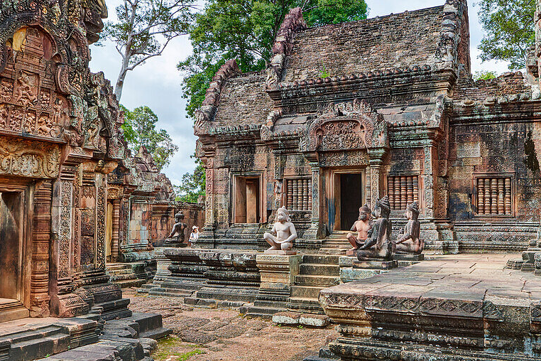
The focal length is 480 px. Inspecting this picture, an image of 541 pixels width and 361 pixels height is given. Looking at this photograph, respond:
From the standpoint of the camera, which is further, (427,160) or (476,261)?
(427,160)

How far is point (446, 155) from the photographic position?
1240cm

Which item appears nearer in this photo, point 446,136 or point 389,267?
point 389,267

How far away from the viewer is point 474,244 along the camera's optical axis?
1155cm

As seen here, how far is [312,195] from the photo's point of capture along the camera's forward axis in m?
13.1

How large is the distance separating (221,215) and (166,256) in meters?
2.87

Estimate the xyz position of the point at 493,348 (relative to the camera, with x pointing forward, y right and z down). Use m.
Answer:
(3.68, 1.76, 1.33)

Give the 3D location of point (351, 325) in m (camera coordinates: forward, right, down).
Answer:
(4.26, 0.72, 1.29)

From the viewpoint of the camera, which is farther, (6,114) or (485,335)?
(6,114)

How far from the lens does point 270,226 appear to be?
14.0 metres

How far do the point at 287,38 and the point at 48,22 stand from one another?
1114 cm

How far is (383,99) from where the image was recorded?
44.1 feet

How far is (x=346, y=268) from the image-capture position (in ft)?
29.1

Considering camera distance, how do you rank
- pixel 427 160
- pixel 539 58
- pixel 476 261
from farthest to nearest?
pixel 427 160
pixel 476 261
pixel 539 58

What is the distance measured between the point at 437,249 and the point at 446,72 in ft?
15.3

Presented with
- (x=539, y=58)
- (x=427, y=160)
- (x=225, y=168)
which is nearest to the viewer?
(x=539, y=58)

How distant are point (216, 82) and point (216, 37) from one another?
7.47 m

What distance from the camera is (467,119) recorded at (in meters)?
12.3

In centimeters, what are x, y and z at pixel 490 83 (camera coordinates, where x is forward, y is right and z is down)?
(1278, 602, -265)

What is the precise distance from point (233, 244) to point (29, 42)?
30.5 ft

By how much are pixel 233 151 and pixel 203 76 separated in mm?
10098

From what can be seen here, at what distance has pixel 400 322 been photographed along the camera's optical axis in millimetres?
4019

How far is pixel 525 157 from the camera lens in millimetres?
11610
